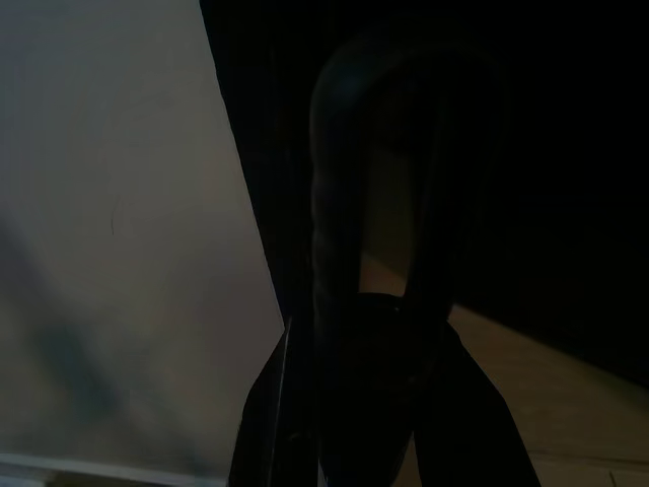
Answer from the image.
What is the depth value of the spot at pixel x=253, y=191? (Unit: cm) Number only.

27.7

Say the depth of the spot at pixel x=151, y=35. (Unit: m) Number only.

0.233

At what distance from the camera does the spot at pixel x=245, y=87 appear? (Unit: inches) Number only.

9.3

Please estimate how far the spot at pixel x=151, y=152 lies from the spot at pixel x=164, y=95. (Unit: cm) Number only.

4.5

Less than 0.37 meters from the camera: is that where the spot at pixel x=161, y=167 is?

Yes.

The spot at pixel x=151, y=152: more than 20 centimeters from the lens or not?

Yes.

